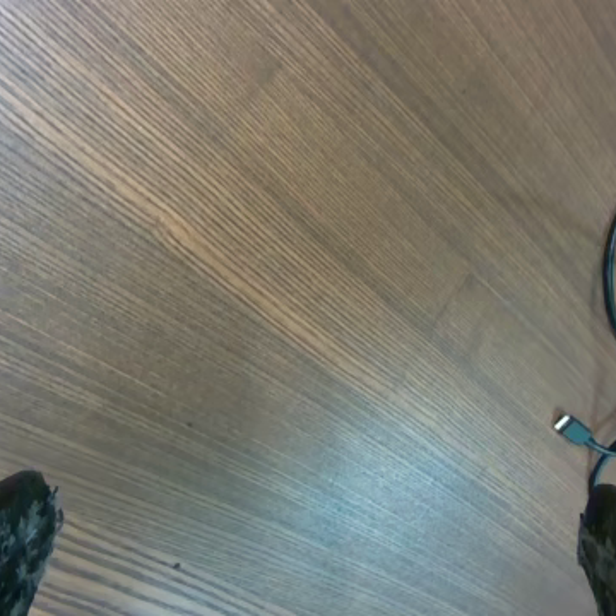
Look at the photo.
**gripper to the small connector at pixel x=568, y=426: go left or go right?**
right

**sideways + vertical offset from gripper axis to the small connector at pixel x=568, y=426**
Right: 181mm and down: 186mm.

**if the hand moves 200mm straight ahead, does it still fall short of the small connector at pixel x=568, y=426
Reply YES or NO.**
YES.

